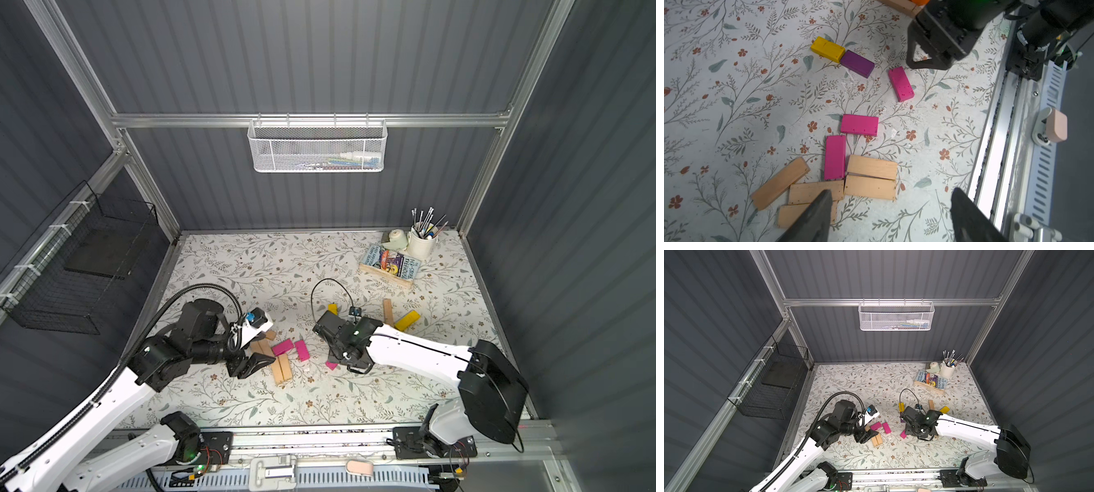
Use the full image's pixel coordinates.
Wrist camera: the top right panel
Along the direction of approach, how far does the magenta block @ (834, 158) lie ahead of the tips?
13.2 centimeters.
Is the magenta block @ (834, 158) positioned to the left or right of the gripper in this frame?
Left.
